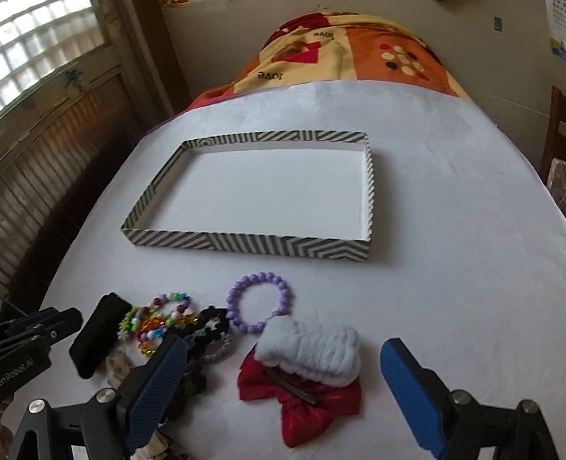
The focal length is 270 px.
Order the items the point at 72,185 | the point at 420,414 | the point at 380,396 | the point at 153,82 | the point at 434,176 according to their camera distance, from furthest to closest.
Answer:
the point at 153,82 > the point at 72,185 > the point at 434,176 > the point at 380,396 > the point at 420,414

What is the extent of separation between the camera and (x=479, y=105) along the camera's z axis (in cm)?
66.3

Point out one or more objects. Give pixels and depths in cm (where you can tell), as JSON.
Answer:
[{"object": "empty striped tray", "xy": [249, 244], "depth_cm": 30.0}, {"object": "purple bracelet", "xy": [260, 301]}]

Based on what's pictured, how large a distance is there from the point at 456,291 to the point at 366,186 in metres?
0.177

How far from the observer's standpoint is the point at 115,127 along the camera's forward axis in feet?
2.003

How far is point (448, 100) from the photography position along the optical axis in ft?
1.457

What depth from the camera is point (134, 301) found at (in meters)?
0.296

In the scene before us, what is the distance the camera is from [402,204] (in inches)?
13.24

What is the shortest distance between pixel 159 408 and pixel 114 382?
0.200 metres

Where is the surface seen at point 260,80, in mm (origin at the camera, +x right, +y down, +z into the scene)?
(-49, -336, 538)

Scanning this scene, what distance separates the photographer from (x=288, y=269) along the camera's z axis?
0.294 metres

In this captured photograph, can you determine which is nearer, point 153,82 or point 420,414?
point 420,414

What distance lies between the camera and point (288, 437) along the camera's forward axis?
0.170m

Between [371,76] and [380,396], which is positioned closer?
[380,396]

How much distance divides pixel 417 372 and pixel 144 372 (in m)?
0.097

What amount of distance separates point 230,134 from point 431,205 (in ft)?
1.129

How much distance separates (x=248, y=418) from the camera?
19.5 cm

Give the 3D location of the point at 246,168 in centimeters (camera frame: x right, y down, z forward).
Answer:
(-5.8, -10.1, 43.4)
